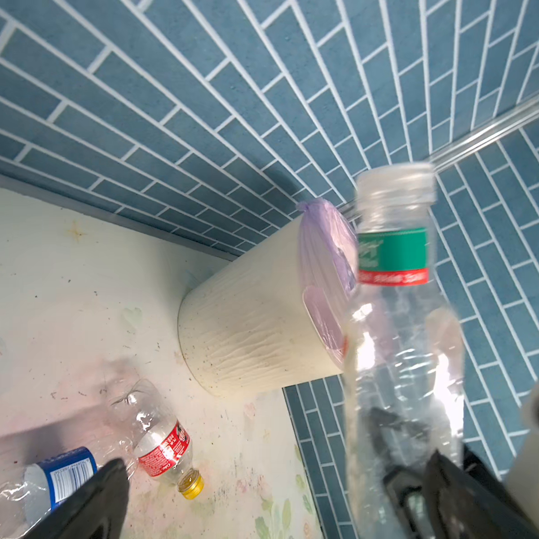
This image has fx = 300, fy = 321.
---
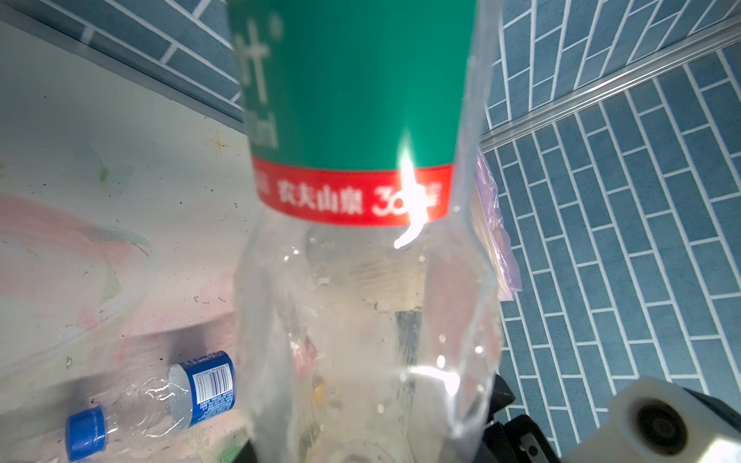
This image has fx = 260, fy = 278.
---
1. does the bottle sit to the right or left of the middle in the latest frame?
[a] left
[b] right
a
